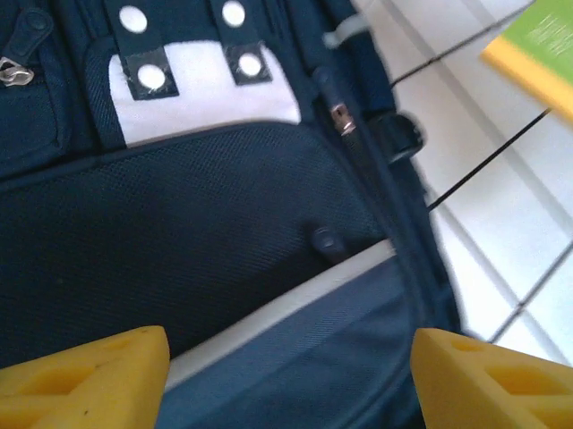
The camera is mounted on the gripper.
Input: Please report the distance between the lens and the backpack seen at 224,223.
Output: 16.9 centimeters
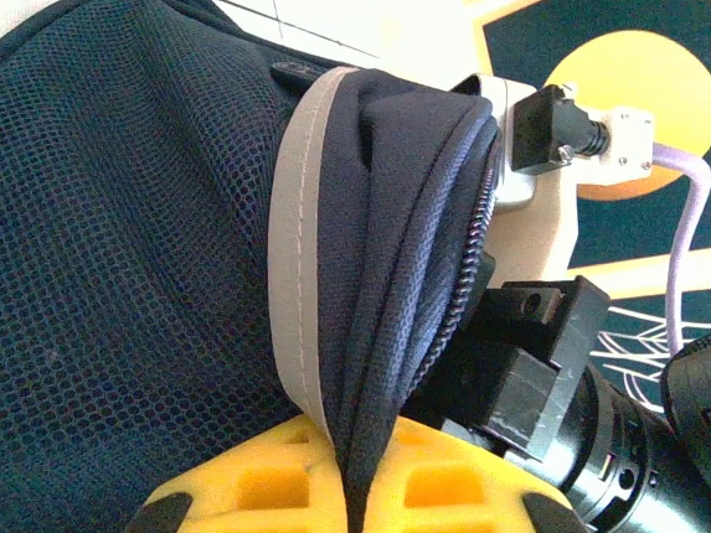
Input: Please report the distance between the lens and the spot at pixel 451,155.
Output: 8.9 centimeters
